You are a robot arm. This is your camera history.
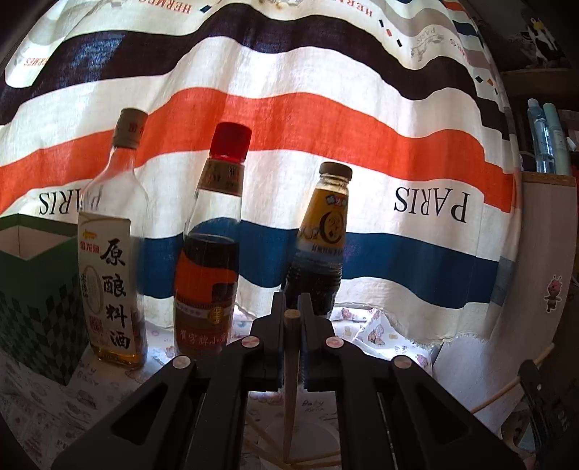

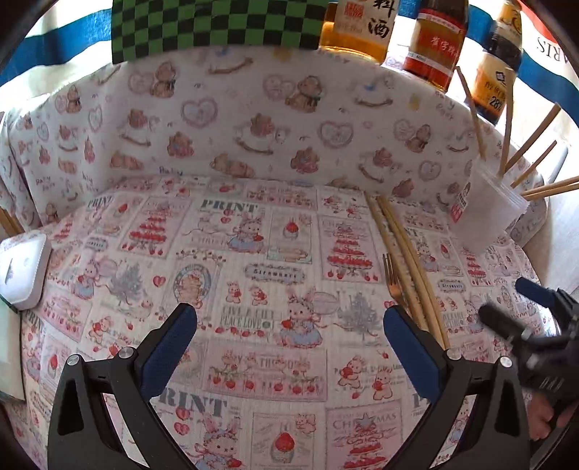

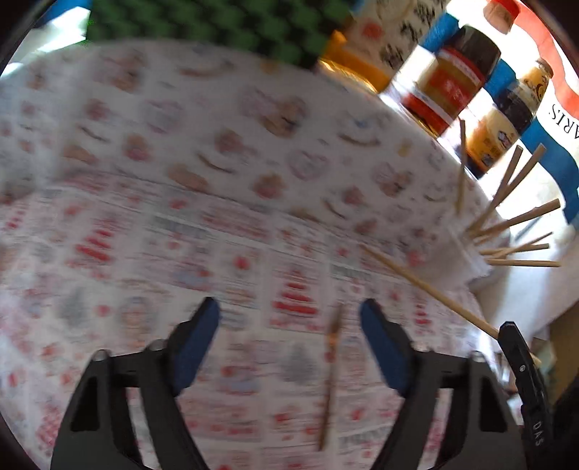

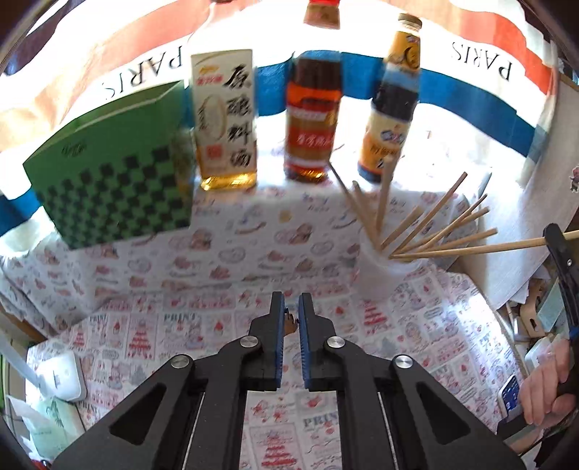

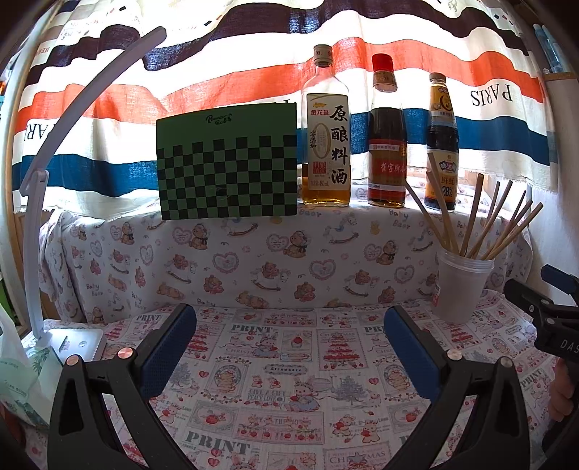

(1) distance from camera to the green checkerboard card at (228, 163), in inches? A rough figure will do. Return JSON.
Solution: {"value_in": 9}
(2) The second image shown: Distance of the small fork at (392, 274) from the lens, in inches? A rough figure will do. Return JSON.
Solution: {"value_in": 7}
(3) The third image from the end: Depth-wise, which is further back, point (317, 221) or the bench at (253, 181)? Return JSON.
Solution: {"value": "point (317, 221)"}
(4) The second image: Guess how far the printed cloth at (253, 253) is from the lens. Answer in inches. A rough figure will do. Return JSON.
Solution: {"value_in": 7}
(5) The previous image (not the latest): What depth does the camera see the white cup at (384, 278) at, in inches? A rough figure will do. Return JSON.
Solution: {"value_in": 11}
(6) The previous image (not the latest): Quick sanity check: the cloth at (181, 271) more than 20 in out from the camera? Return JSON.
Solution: {"value": false}
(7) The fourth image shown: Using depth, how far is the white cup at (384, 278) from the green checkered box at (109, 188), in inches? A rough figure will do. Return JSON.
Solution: {"value_in": 13}
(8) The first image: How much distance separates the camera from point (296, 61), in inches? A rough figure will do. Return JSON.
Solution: {"value_in": 7}
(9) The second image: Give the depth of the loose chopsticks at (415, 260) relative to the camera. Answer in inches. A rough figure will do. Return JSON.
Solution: {"value_in": 7}
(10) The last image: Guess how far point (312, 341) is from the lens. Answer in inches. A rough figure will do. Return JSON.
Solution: {"value_in": 10}
